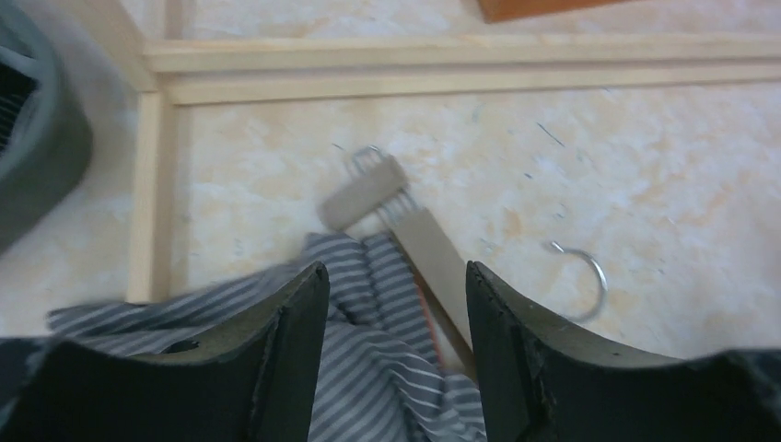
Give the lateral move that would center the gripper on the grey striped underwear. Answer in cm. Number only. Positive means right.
-0.4
